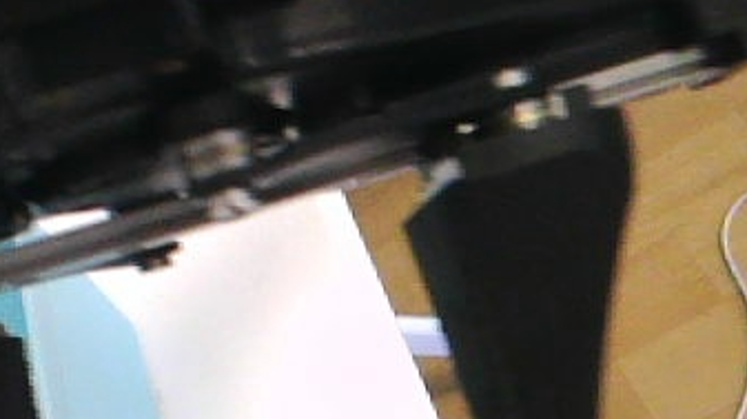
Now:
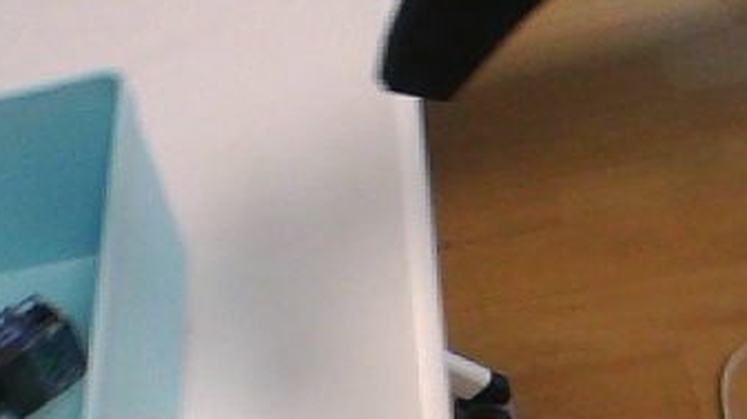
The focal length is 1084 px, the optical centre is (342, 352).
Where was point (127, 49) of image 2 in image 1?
hidden
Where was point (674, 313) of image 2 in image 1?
[654, 199]
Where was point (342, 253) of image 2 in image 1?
[282, 277]
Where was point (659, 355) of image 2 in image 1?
[654, 245]
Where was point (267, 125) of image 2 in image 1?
hidden
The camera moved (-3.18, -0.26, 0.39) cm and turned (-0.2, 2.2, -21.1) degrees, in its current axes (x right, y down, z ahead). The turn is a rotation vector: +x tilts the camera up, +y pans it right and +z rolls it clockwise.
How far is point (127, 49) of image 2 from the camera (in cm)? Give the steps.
Same point in image 1: hidden, so can't triangulate
Estimated depth ≈ 61.6 cm
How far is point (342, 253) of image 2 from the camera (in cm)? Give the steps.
Same point in image 1: (282, 277)
Lens distortion: small
With the camera's turn undone = (282, 277) rotated by (0.2, -2.2, 21.1) degrees = (273, 249)
Parallax in x = 273 - 342 = -69 px
Pixels from centre = 273 - 342 = -69 px
Depth = (focal length * move right - pixels from centre * move ahead) / parallax = (1084 * (-3.18) - (-69) * 0.39) / (-69) = (-3447.12 - (-26.91)) / (-69) = -3420.21 / (-69) = 49.6 cm
